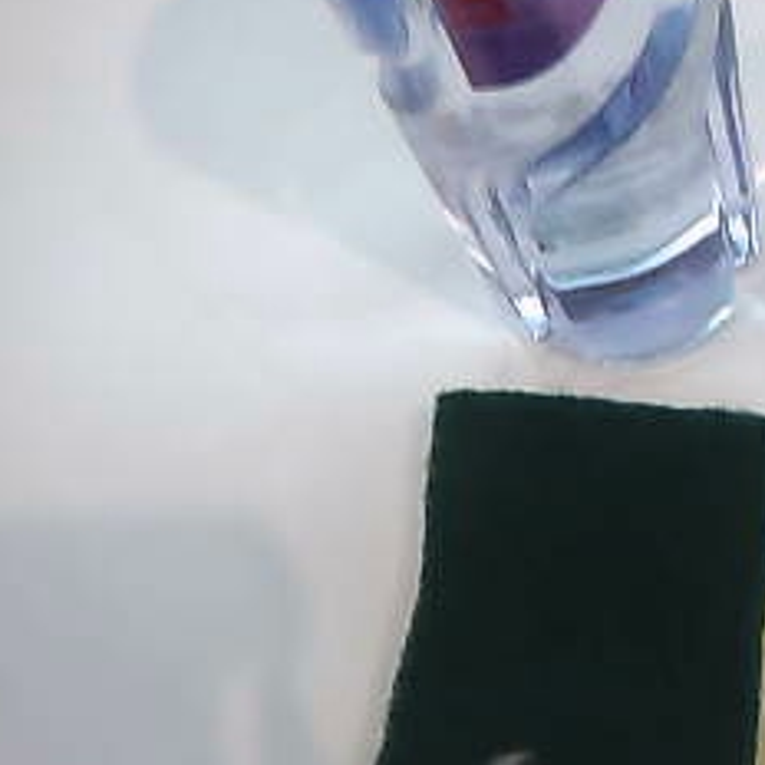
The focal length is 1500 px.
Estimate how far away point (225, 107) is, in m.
0.380
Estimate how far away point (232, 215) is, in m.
0.367
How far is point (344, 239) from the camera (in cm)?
35.5
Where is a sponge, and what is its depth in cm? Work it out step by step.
Position in the image: (598, 575)
Edges: (399, 672), (757, 712)
Apparent size = √((757 - 399)² + (712 - 672)²) = 360 px
Actual size ≈ 6.5 cm
Distance from the camera = focal length × actual size / apparent size = 1500 × 6.5 / 360 = 27.1 cm
